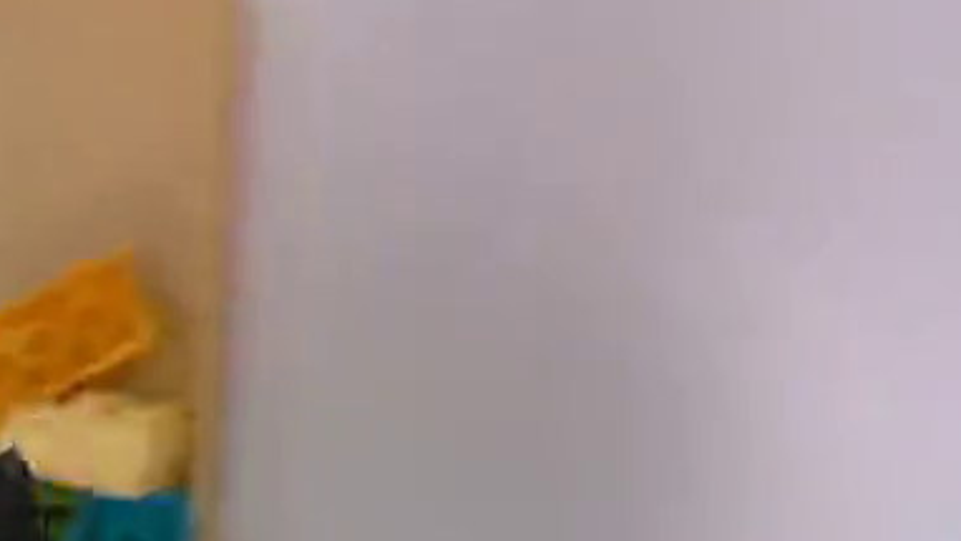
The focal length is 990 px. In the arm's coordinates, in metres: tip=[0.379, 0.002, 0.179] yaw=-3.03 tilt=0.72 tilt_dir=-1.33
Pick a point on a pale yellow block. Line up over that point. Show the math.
Pale yellow block: pixel (99, 441)
Going straight down, the gripper lands at: (604, 439)
Gap right in the image: about -0.142 m
Gap up in the image: about 0.001 m
Image right, in the arm's axes = (cos(yaw), sin(yaw)) = (cos(-3.03), sin(-3.03)) = (-0.994, -0.111)
Image up, in the arm's axes = (-sin(yaw), cos(yaw)) = (0.111, -0.994)
Move = gap right * image right + gap up * image up = -0.142 * (-0.994, -0.111) + 0.001 * (0.111, -0.994) = (0.141, 0.015) m
Target = tip + move = (0.379, 0.002) + (0.141, 0.015) = (0.520, 0.017) m
Length of the move = sqrt(0.141^2 + 0.015^2) = 0.142 m
Lined up already (within 0.02 m)? 0.142 >= 0.02, so no
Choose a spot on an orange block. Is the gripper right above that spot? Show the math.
Orange block: pixel (46, 340)
Going straight down, the gripper lands at: (604, 439)
Gap right in the image: about -0.167 m
Gap up in the image: about 0.030 m
Image right, in the arm's axes = (cos(yaw), sin(yaw)) = (cos(-3.03), sin(-3.03)) = (-0.994, -0.111)
Image up, in the arm's axes = (-sin(yaw), cos(yaw)) = (0.111, -0.994)
Move = gap right * image right + gap up * image up = -0.167 * (-0.994, -0.111) + 0.030 * (0.111, -0.994) = (0.169, -0.011) m
Target = tip + move = (0.379, 0.002) + (0.169, -0.011) = (0.548, -0.009) m
Length of the move = sqrt(0.169^2 + (-0.011)^2) = 0.169 m
Lined up (within 0.02 m)? 0.169 >= 0.02, so no
